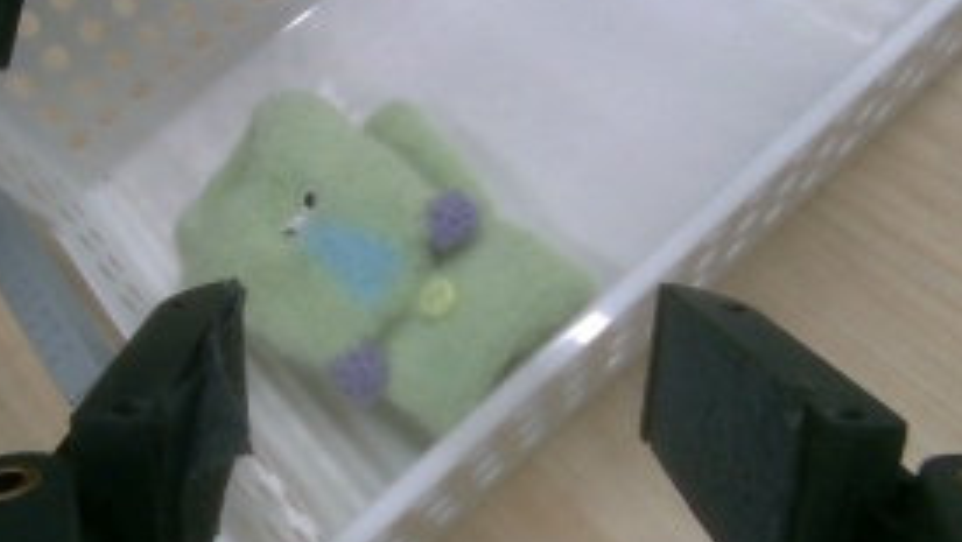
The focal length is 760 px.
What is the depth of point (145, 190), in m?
0.292
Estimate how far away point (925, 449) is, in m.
0.189
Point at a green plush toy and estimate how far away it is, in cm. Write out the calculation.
Position in the image: (411, 291)
Edge pixels: (280, 350), (461, 165)
Size in the image = sqrt((461 - 280)^2 + (350 - 165)^2) = 259 px
Real size ≈ 7.2 cm
Depth = focal length * real size / size in the image = 760 * 7.2 / 259 = 21.1 cm
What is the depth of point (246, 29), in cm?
30.0
